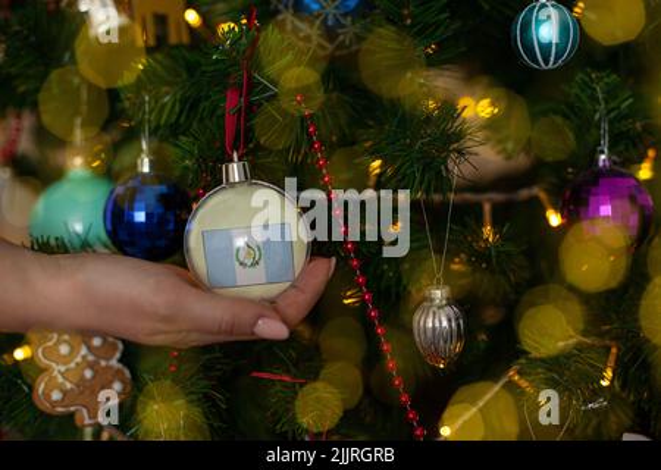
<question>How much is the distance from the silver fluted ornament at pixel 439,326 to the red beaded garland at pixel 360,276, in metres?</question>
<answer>I get 0.067m.</answer>
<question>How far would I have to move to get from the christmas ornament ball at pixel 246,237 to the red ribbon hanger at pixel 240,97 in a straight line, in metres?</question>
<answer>My estimate is 0.093m.</answer>
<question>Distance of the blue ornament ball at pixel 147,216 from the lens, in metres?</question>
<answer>Approximately 0.804m.</answer>
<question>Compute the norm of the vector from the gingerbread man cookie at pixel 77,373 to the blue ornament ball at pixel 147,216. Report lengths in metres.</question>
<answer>I'd say 0.141m.</answer>
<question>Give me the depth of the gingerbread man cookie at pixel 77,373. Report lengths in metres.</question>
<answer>0.860m from the camera.</answer>
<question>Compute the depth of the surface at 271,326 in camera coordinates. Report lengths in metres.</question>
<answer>0.749m from the camera.</answer>
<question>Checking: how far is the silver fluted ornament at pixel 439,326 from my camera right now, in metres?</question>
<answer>Estimated at 0.779m.</answer>
